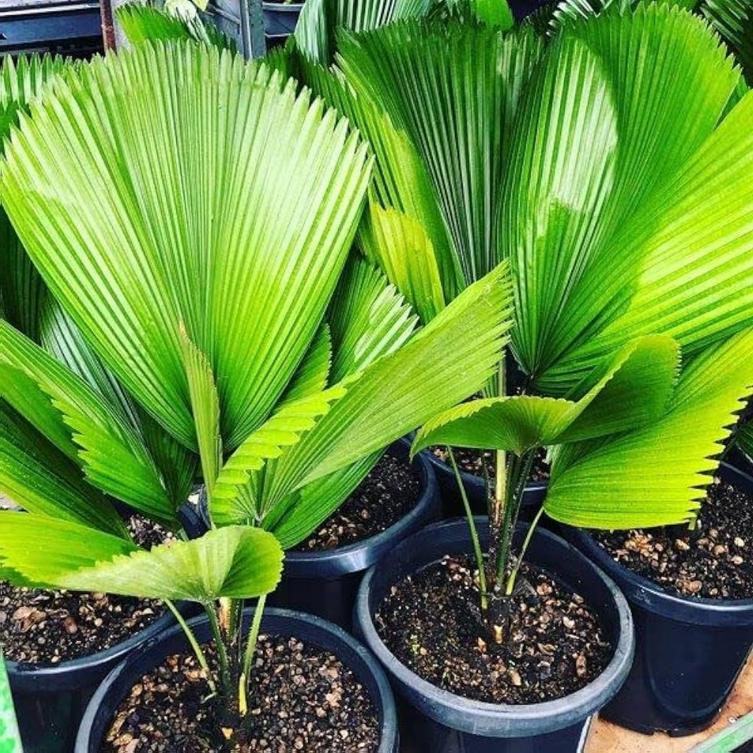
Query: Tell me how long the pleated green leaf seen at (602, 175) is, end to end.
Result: It's 0.38m long.
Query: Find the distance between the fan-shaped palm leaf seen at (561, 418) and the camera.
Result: It's roughly 1.12m from the lens.
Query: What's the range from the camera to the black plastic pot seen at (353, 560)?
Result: Roughly 1.58m from the viewpoint.
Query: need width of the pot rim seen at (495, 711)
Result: Roughly 0.27m.
